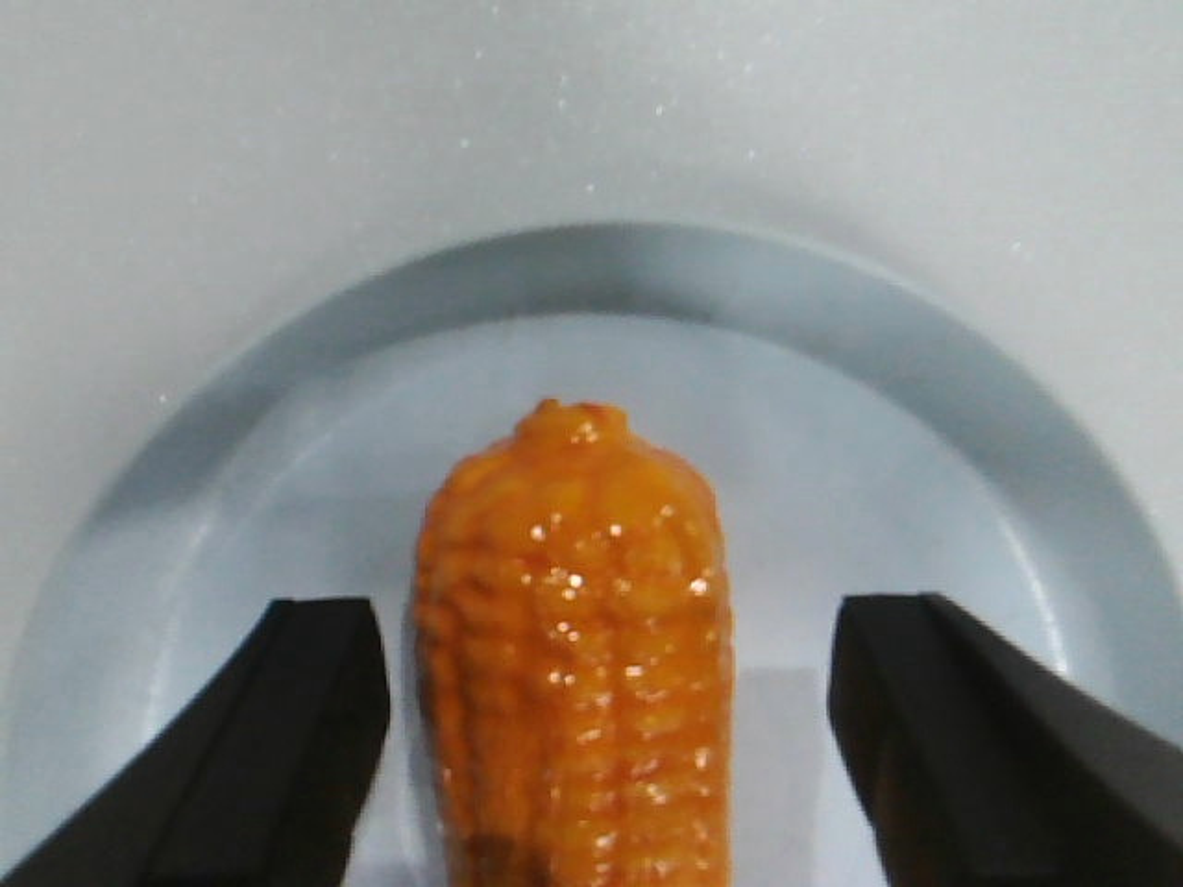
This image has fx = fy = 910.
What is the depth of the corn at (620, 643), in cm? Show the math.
True span ≈ 4.2 cm
Edges: (418, 643), (731, 643)
Span in the image = 731 − 418 = 313 px
Distance from the camera = focal length × true span ÷ span in the image = 910 × 4.2 ÷ 313 = 12.2 cm
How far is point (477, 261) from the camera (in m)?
0.141
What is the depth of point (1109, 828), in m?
0.070
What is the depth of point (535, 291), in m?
0.143
